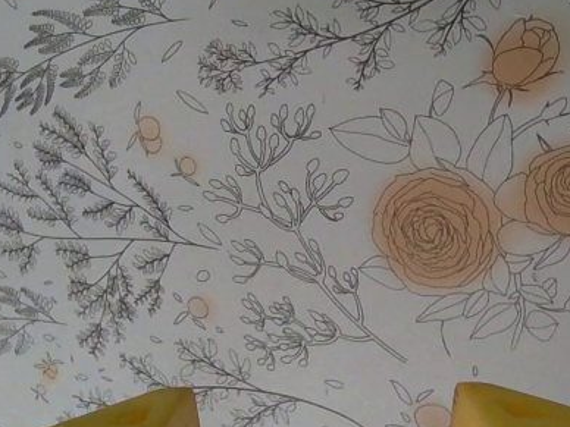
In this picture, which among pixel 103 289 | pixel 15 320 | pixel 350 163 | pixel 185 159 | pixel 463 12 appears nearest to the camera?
pixel 463 12

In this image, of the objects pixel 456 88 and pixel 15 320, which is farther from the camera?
pixel 15 320

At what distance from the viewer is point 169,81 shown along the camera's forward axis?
0.660ft

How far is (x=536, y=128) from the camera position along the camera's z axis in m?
0.15

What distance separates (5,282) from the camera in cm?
26.8

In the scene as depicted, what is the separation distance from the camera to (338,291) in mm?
193

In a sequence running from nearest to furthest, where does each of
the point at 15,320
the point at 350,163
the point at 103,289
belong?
the point at 350,163 → the point at 103,289 → the point at 15,320

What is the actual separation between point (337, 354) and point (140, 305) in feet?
0.28

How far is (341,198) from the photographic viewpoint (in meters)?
0.18

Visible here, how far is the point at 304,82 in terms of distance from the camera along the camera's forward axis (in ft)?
0.59

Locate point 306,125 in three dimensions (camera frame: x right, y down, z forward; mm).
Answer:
(7, -28, 183)

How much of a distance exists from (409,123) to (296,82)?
3.9cm

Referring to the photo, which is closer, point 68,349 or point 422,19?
point 422,19

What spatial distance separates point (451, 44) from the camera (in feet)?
0.51

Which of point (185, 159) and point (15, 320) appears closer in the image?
point (185, 159)

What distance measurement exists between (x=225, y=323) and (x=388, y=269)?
69mm

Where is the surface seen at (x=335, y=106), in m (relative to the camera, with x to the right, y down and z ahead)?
(0.016, -0.033, 0.177)

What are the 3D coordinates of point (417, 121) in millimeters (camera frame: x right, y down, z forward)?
(39, -27, 167)

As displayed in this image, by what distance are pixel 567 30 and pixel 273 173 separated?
9.8 cm

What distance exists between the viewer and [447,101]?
16.1 centimetres

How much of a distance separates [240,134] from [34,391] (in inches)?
6.81

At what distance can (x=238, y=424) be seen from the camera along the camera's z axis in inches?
8.96

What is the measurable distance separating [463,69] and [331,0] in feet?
0.15
